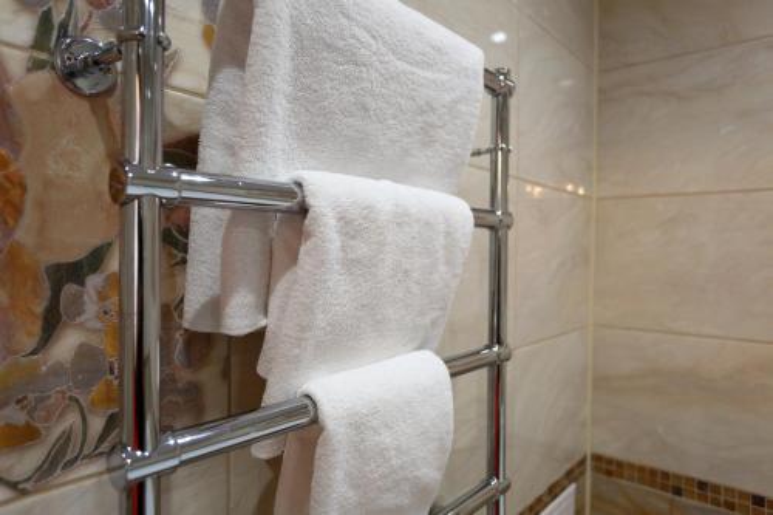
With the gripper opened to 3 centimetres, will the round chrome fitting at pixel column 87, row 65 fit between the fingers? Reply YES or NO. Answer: NO.
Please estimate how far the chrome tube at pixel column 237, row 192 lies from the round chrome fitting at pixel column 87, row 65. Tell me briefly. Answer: The distance is about 20.4 centimetres.
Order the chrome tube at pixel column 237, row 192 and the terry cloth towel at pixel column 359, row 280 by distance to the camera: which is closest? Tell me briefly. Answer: Closer: the chrome tube
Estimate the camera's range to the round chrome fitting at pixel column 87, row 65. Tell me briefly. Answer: Depth: 57.2 centimetres.
